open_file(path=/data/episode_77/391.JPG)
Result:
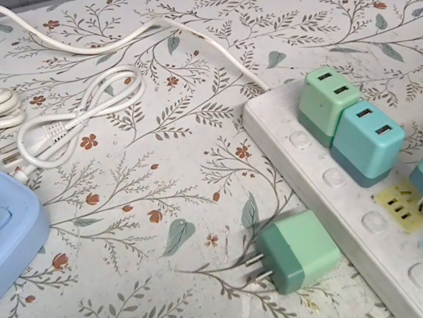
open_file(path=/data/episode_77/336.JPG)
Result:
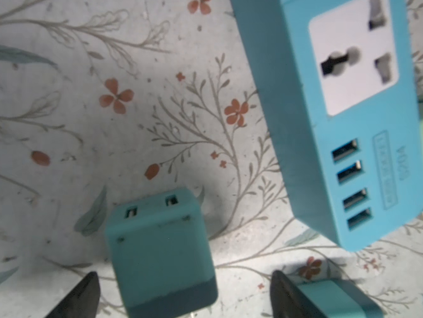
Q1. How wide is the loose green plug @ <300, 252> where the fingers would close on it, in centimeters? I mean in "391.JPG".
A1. 5.0 centimeters

